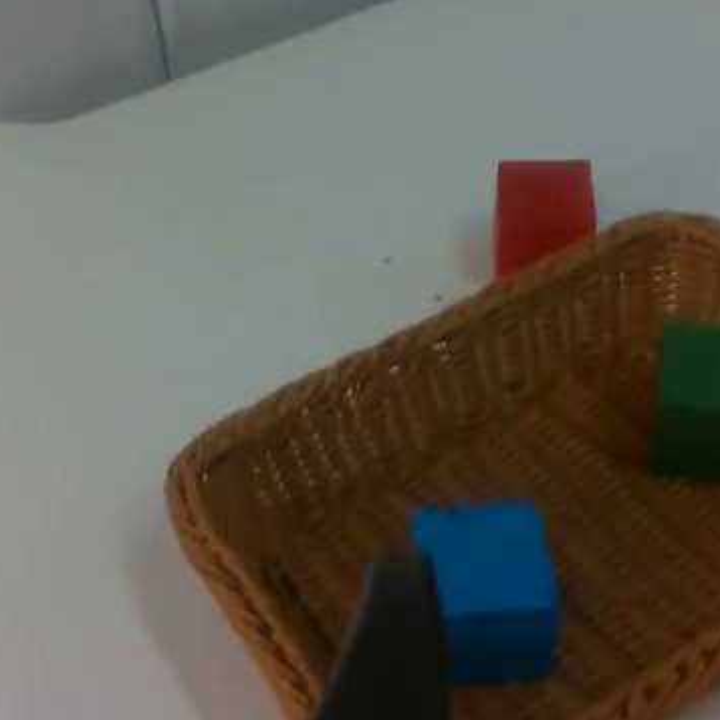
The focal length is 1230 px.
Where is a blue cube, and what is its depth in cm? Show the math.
Position in the image: (487, 585)
Edges: (472, 505), (511, 682)
Apparent span = sqrt((511 - 472)^2 + (682 - 505)^2) = 181 px
True span: about 6.9 cm
Depth = focal length * true span / apparent span = 1230 * 6.9 / 181 = 46.9 cm
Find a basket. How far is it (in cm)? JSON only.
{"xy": [331, 392], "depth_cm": 52.8}
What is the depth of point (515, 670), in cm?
47.5
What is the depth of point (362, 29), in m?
0.855
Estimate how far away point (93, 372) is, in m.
0.631
